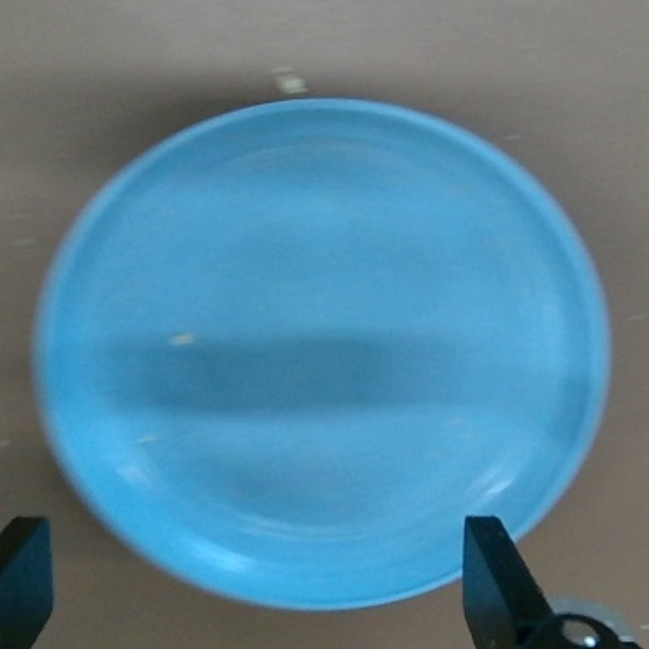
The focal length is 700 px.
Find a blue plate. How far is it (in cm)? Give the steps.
Location: (324, 317)
Edge pixels: (37, 354), (608, 354)
Apparent size = 608 - 37 = 571 px
Physical size ≈ 19.9 cm
Distance = focal length · physical size / apparent size = 700 · 19.9 / 571 = 24.4 cm
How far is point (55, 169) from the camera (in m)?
0.248
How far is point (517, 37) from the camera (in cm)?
23.6
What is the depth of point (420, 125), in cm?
21.9
